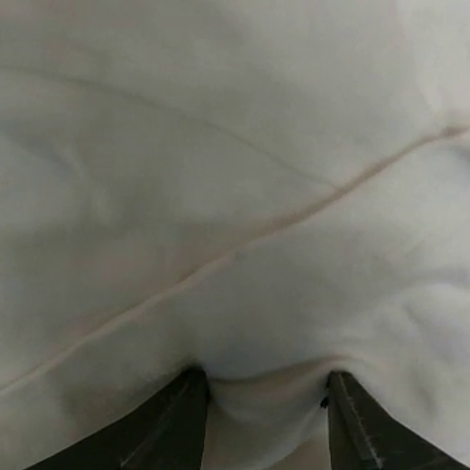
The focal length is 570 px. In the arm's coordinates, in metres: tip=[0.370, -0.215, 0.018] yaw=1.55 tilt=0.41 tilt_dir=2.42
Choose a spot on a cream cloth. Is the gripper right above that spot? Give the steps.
Cream cloth: at (268, 186)
Spot straight below the gripper: (264, 383)
Gap right in the picture ~ 0.004 m
Gap up in the picture ~ 0.052 m
Picture right, in the arm's axes = (cos(yaw), sin(yaw)) = (cos(1.55), sin(1.55)) = (0.021, 1.000)
Picture up, in the arm's axes = (-sin(yaw), cos(yaw)) = (-1.000, 0.021)
Move = gap right * picture right + gap up * picture up = 0.004 * (0.021, 1.000) + 0.052 * (-1.000, 0.021) = (-0.052, 0.005) m
New position = tip + move = (0.370, -0.215) + (-0.052, 0.005) = (0.318, -0.210) m
Distance to move = sqrt((-0.052)**2 + 0.005**2) = 0.052 m
Lined up (within 0.02 m)? 0.052 >= 0.02, so no
